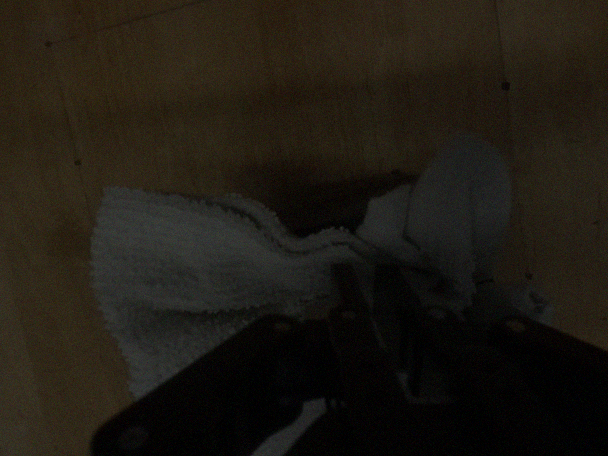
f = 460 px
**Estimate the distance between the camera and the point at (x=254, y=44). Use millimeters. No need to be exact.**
316

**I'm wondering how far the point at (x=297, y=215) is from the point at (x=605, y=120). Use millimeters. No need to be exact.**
204

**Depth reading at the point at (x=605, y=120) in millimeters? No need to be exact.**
305

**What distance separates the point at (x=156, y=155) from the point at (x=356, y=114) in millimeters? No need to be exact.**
145

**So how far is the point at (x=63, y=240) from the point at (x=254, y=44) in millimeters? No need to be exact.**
205

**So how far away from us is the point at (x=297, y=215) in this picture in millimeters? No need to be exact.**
315

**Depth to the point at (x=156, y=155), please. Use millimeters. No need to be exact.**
333

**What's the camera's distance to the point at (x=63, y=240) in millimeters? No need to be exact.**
348

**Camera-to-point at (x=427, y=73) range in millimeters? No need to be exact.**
310

